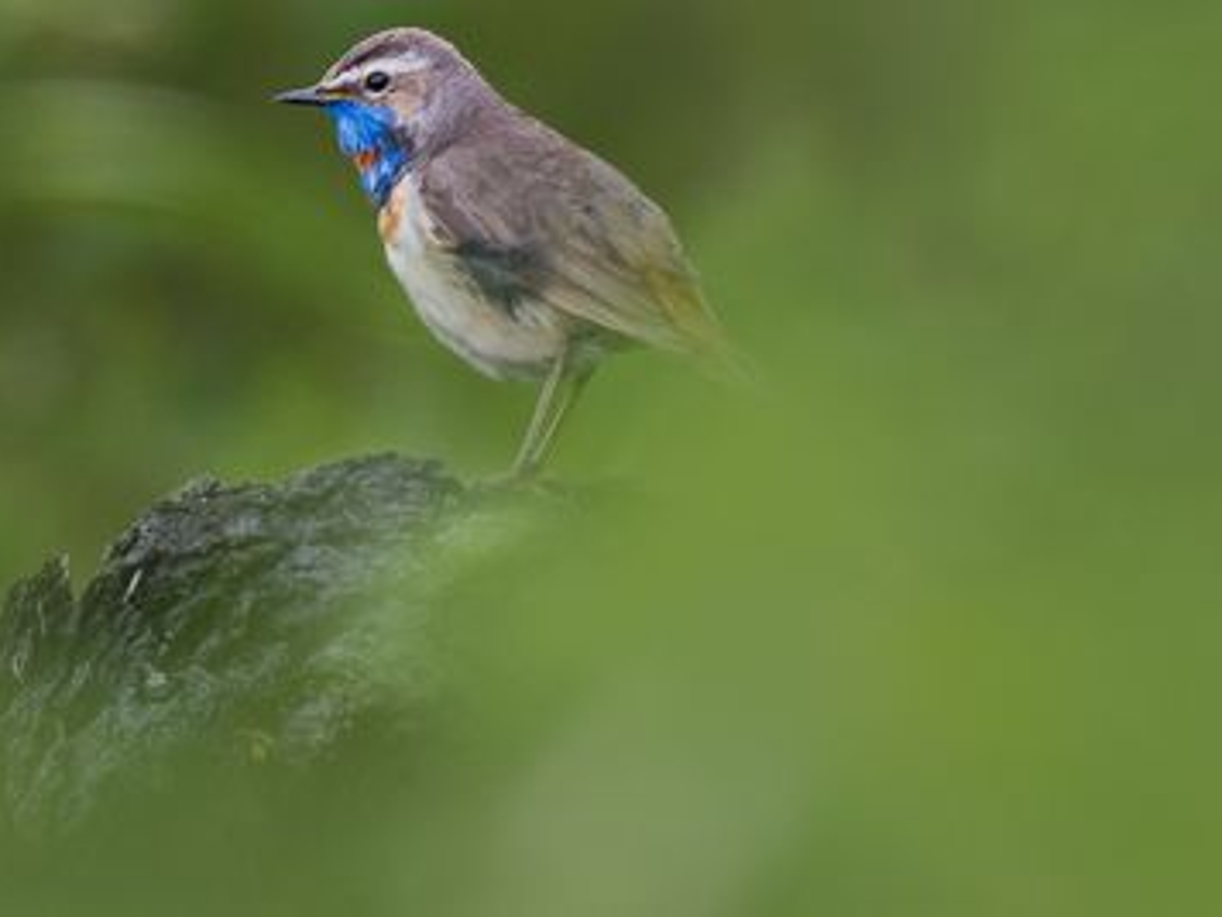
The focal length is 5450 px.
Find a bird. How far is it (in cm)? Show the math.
Location: (509, 228)
Edges: (341, 56), (739, 376)
Apparent size = sqrt((739 - 341)**2 + (376 - 56)**2) = 511 px
True size ~ 11.7 cm
Distance from the camera = focal length * true size / apparent size = 5450 * 11.7 / 511 = 124.8 cm
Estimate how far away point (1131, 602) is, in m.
0.58
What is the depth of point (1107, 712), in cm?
57.5
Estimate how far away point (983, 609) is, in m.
0.58
